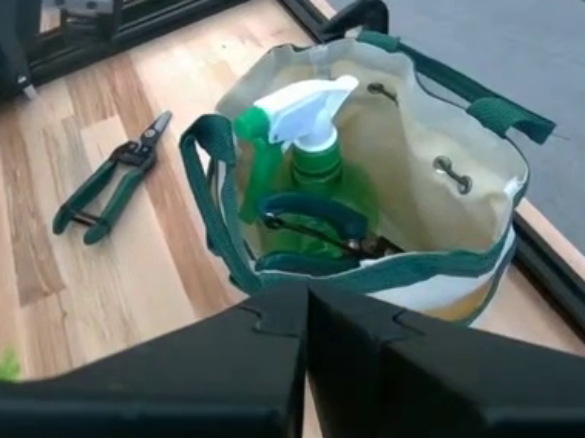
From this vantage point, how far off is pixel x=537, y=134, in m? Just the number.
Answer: 0.273
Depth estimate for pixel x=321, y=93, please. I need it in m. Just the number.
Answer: 0.282
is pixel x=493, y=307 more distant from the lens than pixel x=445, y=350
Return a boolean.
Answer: true
